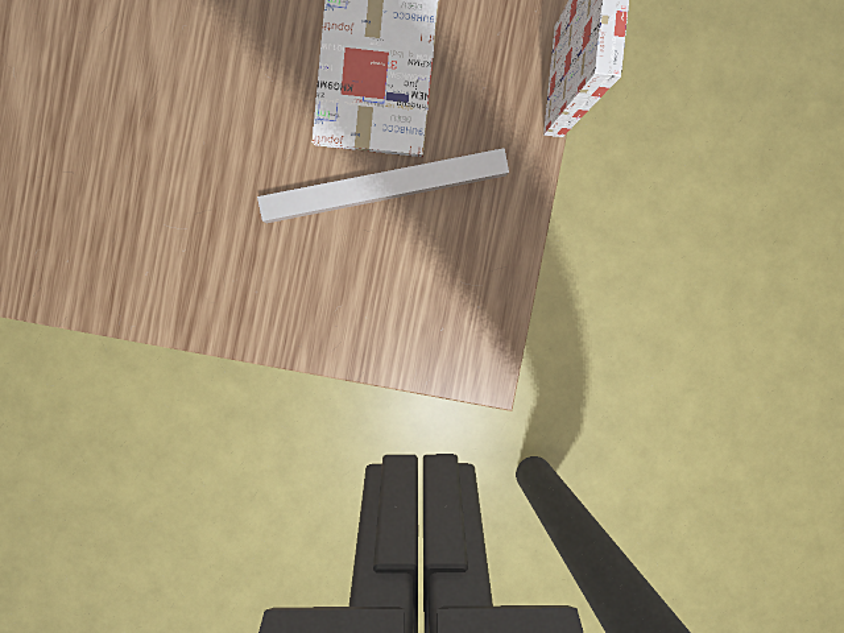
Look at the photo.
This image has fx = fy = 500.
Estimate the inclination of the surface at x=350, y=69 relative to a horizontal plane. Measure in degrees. 0 degrees
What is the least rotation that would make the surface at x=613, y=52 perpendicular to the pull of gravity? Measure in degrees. 0 degrees
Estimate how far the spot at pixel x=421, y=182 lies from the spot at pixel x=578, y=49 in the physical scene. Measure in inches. 8 in
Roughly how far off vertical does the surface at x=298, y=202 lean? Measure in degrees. 90 degrees
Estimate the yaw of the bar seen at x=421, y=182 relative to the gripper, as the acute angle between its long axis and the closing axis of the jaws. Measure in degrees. 11 degrees
